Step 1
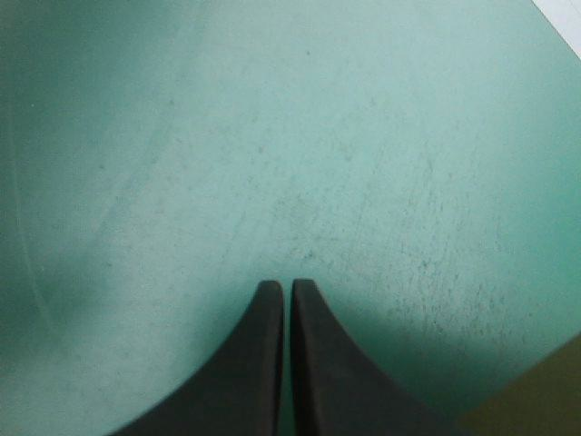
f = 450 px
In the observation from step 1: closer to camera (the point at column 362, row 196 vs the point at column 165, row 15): The point at column 165, row 15
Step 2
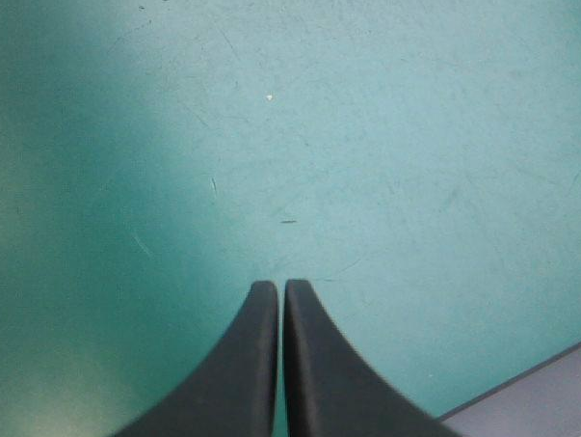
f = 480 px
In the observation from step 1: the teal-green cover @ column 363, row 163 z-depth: 35 centimeters
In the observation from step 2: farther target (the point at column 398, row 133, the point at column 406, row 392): The point at column 398, row 133
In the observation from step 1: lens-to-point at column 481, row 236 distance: 42 centimeters
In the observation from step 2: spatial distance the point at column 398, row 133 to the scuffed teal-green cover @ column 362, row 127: 2 centimeters
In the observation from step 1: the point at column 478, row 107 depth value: 45 centimeters
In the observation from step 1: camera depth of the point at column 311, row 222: 32 centimeters
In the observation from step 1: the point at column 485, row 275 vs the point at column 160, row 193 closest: The point at column 160, row 193
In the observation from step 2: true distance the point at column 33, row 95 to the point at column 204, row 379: 30 centimeters
